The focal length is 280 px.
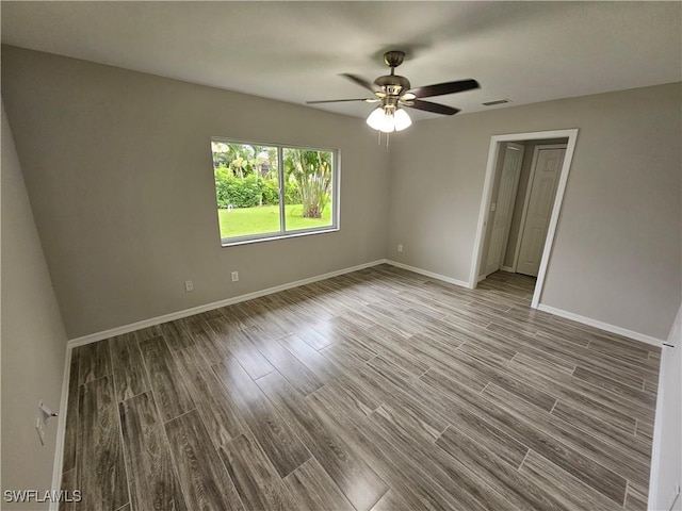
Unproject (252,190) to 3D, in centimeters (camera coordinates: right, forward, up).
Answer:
(-112, 346, 82)

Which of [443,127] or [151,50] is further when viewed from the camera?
[443,127]

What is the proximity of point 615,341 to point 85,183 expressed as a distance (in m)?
5.34

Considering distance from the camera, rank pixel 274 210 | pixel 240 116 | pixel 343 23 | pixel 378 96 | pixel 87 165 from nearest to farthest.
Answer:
1. pixel 343 23
2. pixel 378 96
3. pixel 87 165
4. pixel 240 116
5. pixel 274 210

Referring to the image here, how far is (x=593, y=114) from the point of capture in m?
2.88

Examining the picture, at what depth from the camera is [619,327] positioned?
3.03 meters

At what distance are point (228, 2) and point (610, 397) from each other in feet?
12.1

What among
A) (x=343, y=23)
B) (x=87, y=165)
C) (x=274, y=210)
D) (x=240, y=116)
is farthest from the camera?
(x=274, y=210)

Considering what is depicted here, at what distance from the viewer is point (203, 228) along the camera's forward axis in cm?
310

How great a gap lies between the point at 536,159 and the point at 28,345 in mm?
6123

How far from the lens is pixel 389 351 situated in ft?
8.63

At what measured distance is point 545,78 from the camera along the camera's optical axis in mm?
2436

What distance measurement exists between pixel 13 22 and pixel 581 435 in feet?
14.5

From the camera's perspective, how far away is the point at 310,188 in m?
4.10

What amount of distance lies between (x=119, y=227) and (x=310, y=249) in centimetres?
227

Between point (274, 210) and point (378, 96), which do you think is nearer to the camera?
point (378, 96)

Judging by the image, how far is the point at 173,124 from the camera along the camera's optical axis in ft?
8.87

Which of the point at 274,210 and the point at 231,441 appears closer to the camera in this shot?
the point at 231,441

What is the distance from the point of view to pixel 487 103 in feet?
10.8

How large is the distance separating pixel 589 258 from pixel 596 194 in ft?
2.33

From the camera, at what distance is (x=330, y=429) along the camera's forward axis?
5.93 feet

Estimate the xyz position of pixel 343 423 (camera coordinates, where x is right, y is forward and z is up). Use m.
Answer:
(0.02, 1.86, -1.13)

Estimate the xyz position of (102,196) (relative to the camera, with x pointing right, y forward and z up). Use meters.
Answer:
(-2.14, 2.47, 0.53)
